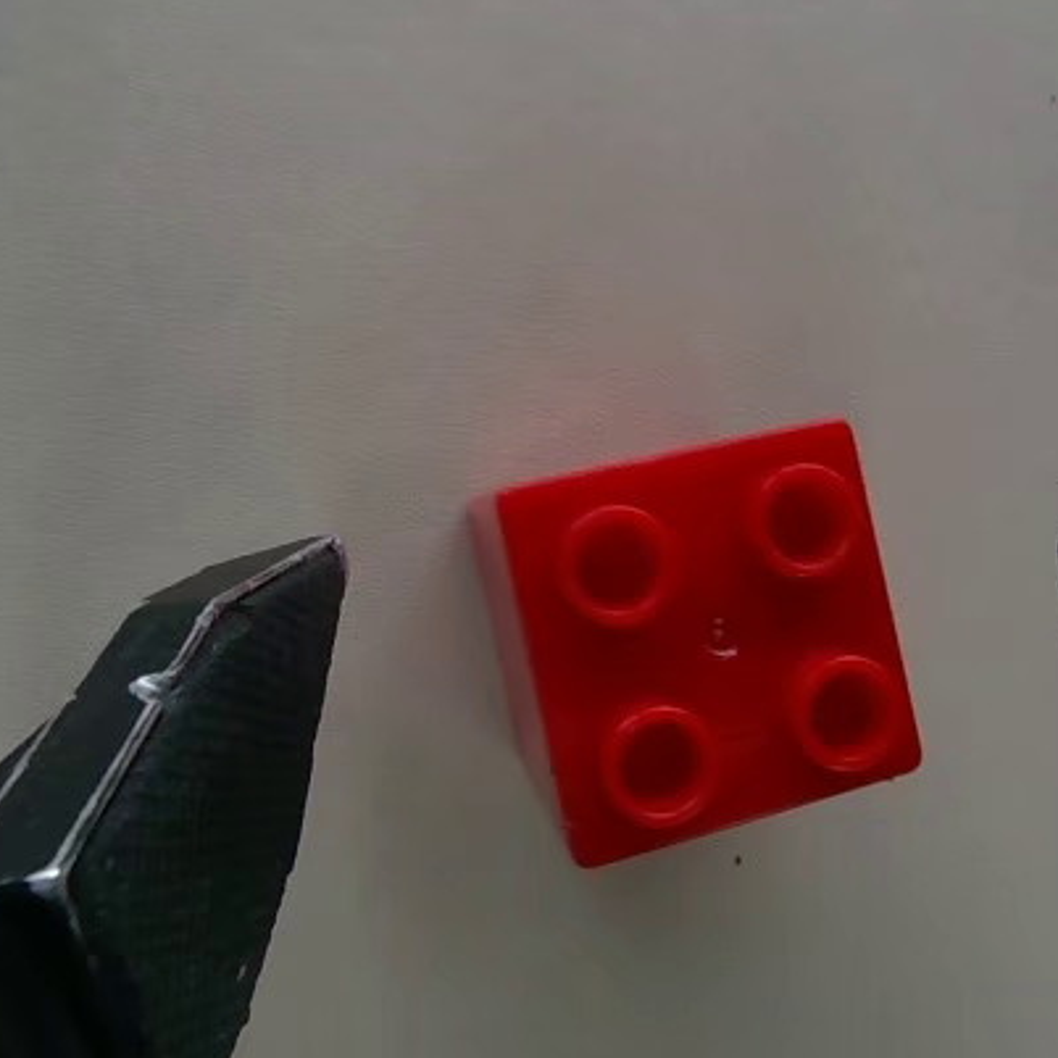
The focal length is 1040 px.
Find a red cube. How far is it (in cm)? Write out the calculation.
Pixel: (701, 659)
Edge pixels: (658, 458), (737, 821)
Apparent span = √((737 - 658)² + (821 - 458)²) = 371 px
True span ≈ 3.5 cm
Distance from the camera = focal length · true span / apparent span = 1040 · 3.5 / 371 = 9.8 cm
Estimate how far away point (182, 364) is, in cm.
11.2
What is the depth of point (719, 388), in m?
0.130
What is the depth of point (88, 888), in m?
0.058
